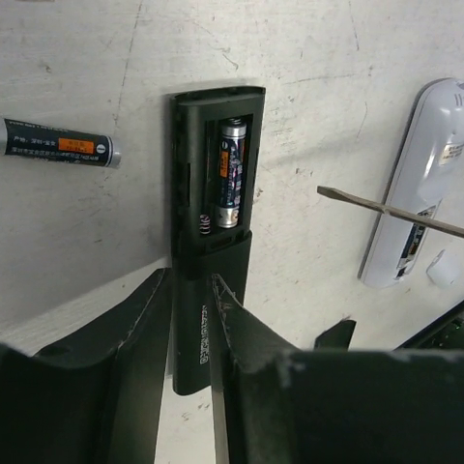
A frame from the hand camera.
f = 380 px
The forward offset of the white remote at (420, 193) from the gripper's fingertips along the tool axis is 8.4 cm.
Seen from the wrist camera, the white remote at (420, 193) is offset from the fingertips by 13.6 cm right.
